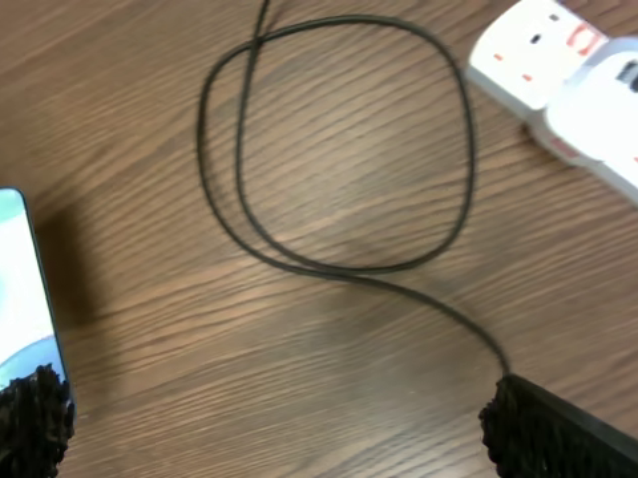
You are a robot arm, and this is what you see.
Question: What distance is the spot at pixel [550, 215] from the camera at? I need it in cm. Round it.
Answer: Around 31 centimeters

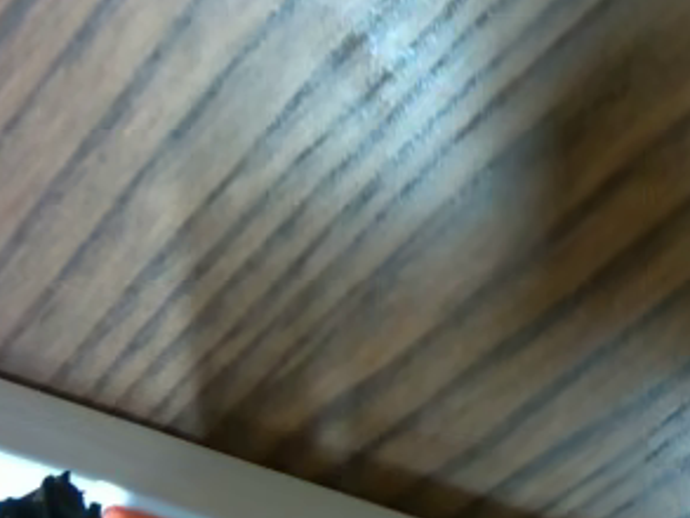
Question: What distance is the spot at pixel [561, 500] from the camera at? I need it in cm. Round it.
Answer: Around 12 centimeters

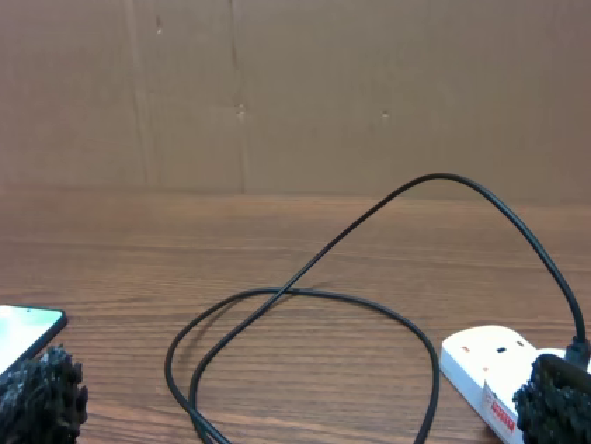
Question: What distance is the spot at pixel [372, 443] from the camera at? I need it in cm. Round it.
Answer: Around 29 centimeters

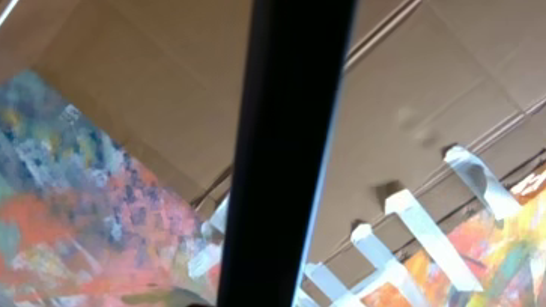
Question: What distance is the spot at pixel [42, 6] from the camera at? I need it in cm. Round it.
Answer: Around 68 centimeters

